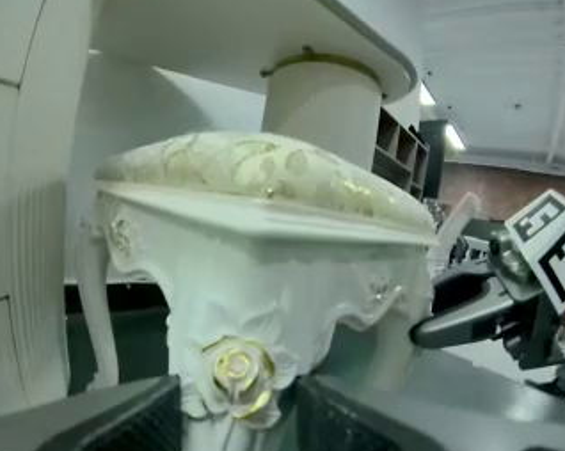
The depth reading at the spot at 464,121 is 4.184 metres.
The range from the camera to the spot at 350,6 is 0.395 metres.
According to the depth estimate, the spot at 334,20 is 0.411 metres from the camera.
